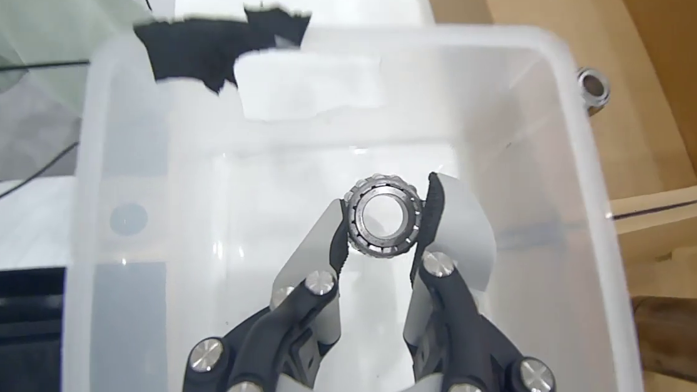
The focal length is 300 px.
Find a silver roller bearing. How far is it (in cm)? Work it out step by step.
Position in the image: (396, 190)
Edge pixels: (379, 174), (390, 257)
Apparent size = sqrt((390 - 379)^2 + (257 - 174)^2) = 84 px
True size ≈ 3.5 cm
Distance = focal length * true size / apparent size = 300 * 3.5 / 84 = 12.5 cm
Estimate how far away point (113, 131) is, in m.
0.110
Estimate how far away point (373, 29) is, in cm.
12.3
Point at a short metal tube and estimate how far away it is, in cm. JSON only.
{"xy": [681, 328], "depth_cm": 15.7}
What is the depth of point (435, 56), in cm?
13.3
